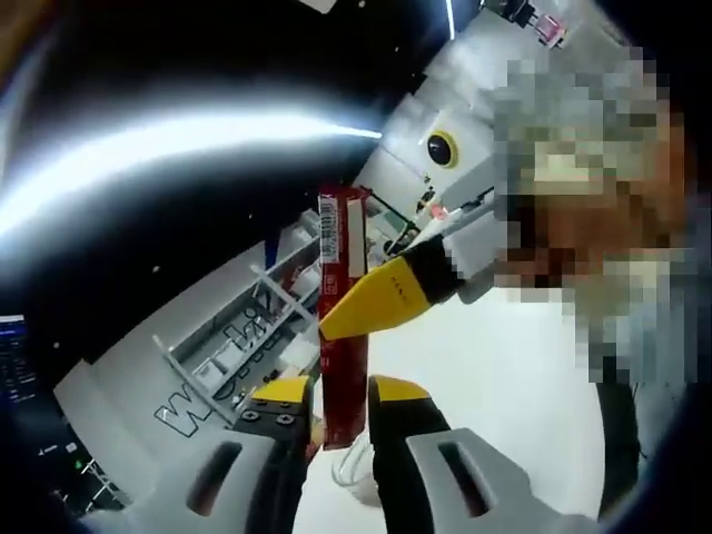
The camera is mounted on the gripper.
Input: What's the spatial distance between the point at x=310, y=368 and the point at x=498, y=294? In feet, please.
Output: 7.7 feet
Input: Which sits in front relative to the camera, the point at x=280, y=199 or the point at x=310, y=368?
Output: the point at x=310, y=368
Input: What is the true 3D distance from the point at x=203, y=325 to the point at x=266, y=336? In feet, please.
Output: 2.3 feet
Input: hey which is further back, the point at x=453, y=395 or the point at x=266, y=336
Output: the point at x=266, y=336
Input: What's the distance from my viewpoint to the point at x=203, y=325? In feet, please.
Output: 6.7 feet
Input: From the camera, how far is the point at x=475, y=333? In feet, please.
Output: 1.2 feet
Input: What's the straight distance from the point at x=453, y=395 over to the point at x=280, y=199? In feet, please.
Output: 12.3 feet
